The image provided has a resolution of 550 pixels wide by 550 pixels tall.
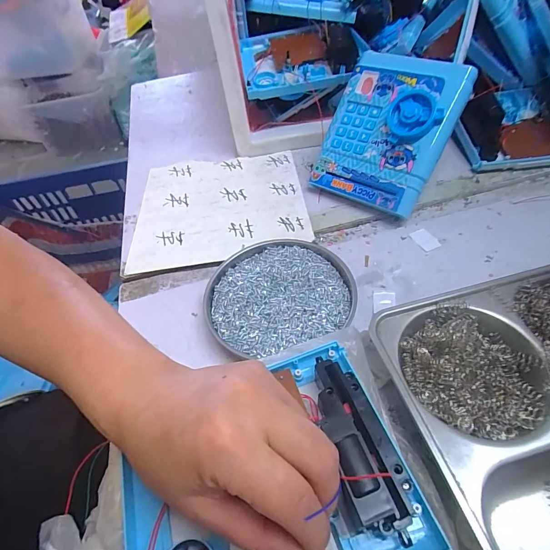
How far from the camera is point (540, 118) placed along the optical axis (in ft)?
1.466

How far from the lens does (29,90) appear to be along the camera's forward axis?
6.443ft

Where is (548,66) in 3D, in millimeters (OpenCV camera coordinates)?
(343, -262, 436)

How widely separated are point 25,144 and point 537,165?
2.673 m

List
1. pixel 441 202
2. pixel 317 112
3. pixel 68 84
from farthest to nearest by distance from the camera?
pixel 68 84
pixel 317 112
pixel 441 202

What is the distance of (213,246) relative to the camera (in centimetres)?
39.1

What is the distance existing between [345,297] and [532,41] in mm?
445

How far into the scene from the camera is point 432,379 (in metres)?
0.248

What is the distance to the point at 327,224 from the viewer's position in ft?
1.322

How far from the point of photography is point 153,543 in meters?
0.198

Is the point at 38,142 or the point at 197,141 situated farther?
the point at 38,142

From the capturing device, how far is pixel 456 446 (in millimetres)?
210

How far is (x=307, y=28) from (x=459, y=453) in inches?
22.42

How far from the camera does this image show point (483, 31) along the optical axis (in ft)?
1.430

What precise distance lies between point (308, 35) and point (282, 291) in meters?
0.413

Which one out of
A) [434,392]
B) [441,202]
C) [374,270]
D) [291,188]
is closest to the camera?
[434,392]

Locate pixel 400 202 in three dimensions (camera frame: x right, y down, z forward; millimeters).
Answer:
(136, -78, 377)

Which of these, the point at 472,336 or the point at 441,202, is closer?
the point at 472,336

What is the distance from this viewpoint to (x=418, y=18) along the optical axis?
52.3cm

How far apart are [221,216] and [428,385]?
294mm

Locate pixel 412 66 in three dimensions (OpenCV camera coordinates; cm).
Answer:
(15.0, -22.8, 37.9)

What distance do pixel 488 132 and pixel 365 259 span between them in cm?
24.3

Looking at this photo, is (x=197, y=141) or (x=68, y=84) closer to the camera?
(x=197, y=141)
